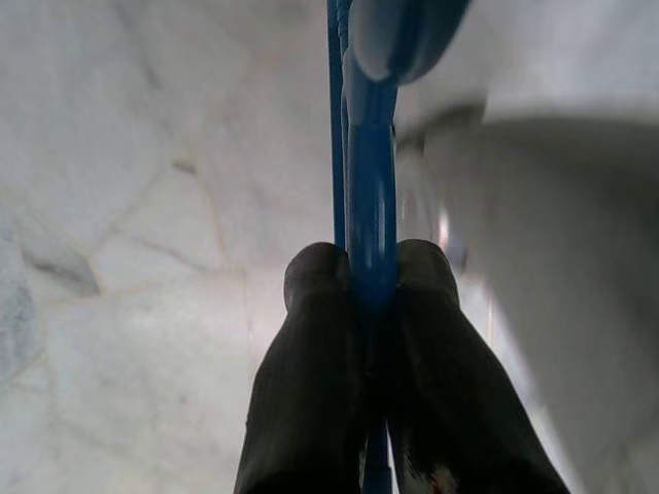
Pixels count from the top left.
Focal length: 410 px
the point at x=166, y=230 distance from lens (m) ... 0.58
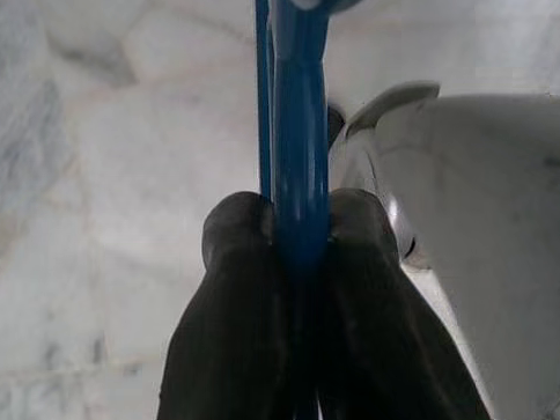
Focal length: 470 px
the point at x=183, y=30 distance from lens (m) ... 0.57
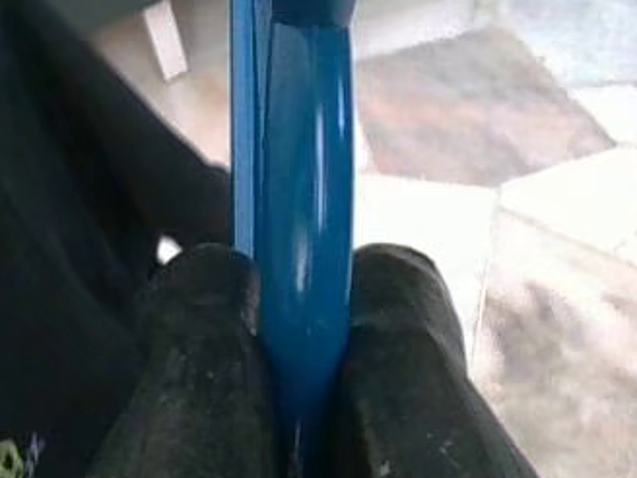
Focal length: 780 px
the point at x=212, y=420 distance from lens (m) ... 0.06
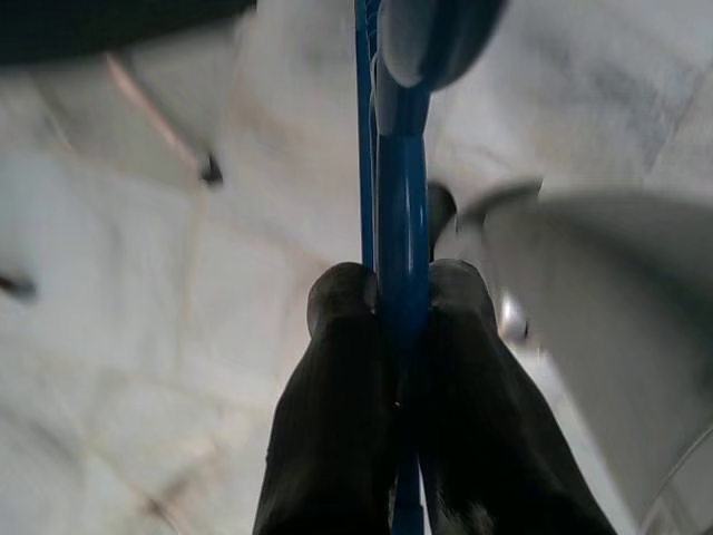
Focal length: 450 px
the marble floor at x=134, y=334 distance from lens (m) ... 0.67
